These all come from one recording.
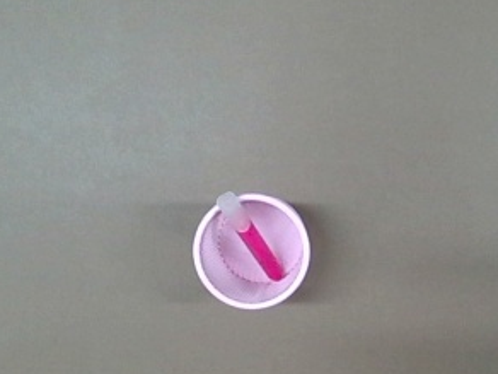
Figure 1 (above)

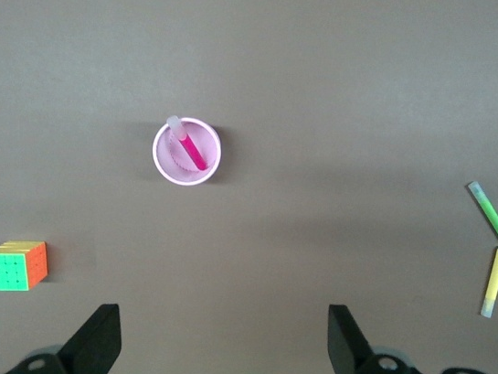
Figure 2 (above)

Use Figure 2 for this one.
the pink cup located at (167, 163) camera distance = 52.0 centimetres
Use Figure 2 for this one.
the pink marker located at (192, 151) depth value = 48.6 centimetres
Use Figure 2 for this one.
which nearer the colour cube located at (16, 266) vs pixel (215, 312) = the colour cube located at (16, 266)
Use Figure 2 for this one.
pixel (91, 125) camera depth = 55.4 centimetres
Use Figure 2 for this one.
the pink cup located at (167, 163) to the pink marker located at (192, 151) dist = 5.6 centimetres
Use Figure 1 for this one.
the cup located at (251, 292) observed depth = 56.0 centimetres
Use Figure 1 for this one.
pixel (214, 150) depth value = 61.6 centimetres
